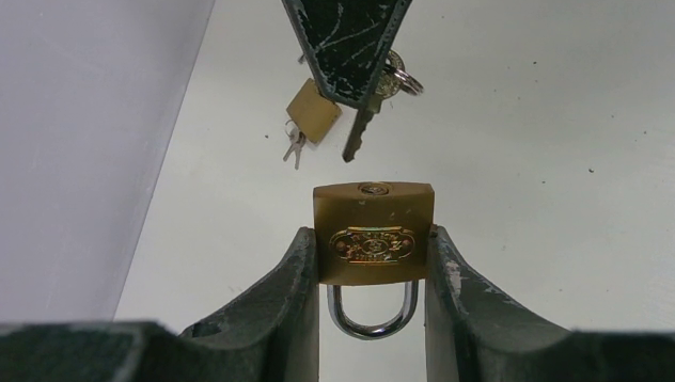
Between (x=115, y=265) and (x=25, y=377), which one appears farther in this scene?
(x=115, y=265)

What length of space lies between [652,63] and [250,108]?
18.61 inches

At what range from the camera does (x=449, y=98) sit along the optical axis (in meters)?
0.44

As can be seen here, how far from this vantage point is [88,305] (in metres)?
0.76

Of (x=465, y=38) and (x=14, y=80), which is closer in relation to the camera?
(x=465, y=38)

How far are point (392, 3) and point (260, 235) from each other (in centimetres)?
49.4

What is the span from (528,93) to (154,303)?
0.59 metres

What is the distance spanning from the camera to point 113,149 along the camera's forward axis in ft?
2.38

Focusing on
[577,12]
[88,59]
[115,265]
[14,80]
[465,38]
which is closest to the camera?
[577,12]

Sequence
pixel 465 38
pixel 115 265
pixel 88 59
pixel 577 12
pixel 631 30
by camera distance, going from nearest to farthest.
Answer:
pixel 631 30 < pixel 577 12 < pixel 465 38 < pixel 88 59 < pixel 115 265

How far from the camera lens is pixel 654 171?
32.4cm

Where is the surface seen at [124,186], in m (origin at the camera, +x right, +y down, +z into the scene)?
(-0.328, -0.008, 0.750)

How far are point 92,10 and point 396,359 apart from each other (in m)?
0.60

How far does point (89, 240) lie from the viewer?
73.8 centimetres

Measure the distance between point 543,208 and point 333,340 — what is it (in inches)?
13.92

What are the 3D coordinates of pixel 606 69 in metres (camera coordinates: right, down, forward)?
(0.221, -0.099, 0.354)

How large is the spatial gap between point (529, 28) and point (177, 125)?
1.790ft

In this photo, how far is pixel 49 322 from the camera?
731 mm

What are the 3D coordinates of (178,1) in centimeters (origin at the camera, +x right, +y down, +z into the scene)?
(-24.3, -29.4, 72.9)

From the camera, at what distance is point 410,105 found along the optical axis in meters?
0.47

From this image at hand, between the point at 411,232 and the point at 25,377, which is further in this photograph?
the point at 411,232

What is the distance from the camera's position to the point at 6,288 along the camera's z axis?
68.1 cm

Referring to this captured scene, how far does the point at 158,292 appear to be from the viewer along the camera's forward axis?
70.3 centimetres
